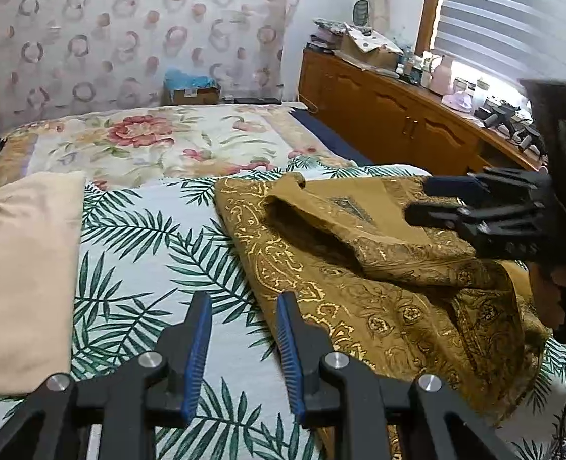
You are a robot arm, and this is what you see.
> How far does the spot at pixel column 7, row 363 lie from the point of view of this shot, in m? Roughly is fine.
0.14m
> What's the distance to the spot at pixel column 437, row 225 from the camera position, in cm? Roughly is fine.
22cm
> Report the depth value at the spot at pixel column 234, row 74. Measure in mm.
1968mm
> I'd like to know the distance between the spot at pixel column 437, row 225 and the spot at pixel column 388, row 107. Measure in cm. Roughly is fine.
160cm
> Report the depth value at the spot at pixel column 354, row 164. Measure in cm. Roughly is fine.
113cm
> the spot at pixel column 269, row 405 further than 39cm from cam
No
